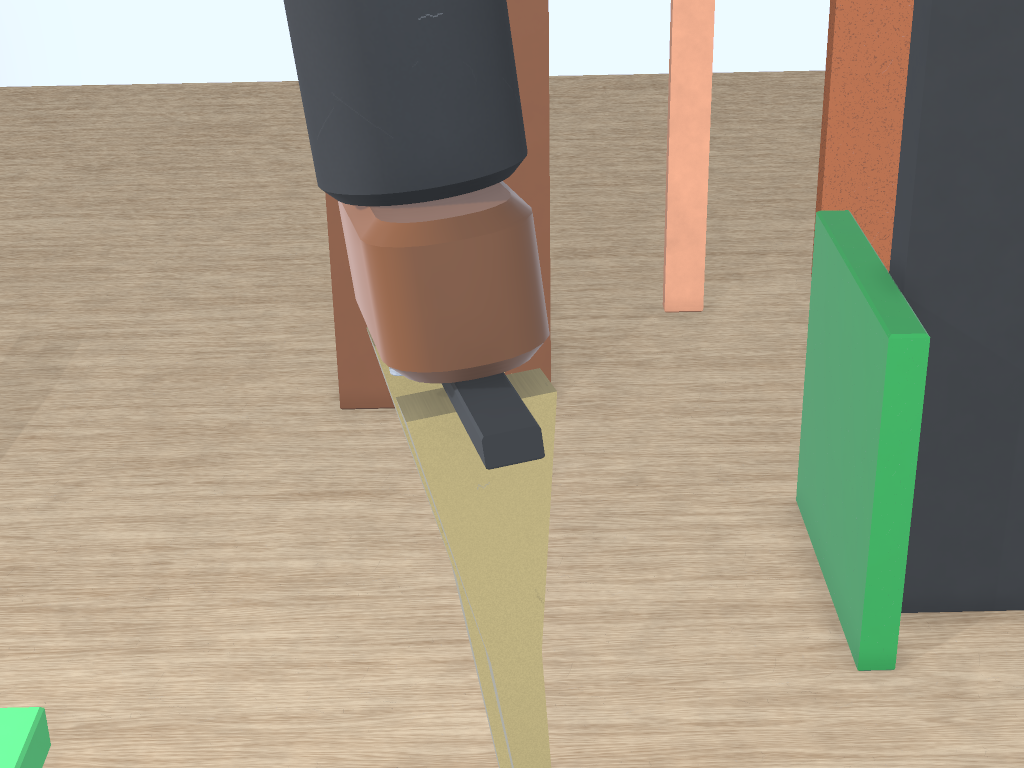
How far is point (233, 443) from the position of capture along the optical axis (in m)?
2.813

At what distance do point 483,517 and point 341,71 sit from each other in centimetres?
8.7

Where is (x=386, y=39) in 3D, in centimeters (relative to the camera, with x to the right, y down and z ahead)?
(-2.2, -6.1, 28.0)

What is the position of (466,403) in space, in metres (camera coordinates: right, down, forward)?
(-0.008, 0.003, 0.277)

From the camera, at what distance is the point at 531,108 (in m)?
2.687

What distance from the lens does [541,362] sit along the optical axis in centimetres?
289.1

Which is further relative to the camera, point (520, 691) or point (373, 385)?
point (373, 385)

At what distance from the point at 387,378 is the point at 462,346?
59mm

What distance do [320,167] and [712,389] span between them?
106.87 inches

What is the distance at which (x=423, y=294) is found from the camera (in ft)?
0.917

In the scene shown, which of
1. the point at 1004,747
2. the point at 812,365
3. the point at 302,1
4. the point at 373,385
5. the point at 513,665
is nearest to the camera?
the point at 302,1

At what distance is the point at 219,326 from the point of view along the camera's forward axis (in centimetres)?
329.3

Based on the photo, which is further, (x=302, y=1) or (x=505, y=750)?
(x=505, y=750)

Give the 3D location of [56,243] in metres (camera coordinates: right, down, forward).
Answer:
(-1.085, -0.335, 3.765)

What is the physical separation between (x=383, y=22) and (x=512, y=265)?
4.9 centimetres

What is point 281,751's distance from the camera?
2032 mm

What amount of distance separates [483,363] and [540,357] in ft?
8.541

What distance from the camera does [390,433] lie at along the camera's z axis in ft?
9.311

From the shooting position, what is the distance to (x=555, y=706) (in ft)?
6.915

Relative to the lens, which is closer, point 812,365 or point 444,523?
point 444,523

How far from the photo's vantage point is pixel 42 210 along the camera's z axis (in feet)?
13.076

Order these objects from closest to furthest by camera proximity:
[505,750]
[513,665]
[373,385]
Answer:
[513,665], [505,750], [373,385]

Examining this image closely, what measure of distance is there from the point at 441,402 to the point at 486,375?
0.013 meters
